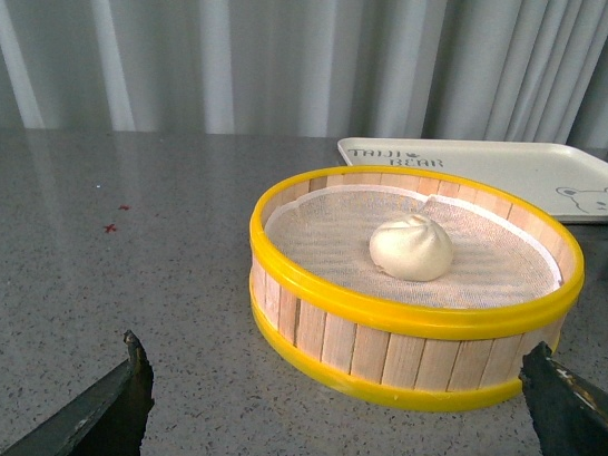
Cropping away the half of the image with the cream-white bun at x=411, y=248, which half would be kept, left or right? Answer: left
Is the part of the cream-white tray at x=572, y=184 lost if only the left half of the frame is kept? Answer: yes
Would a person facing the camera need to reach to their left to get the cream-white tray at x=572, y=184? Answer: yes
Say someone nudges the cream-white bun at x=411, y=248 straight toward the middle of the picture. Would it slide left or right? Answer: left
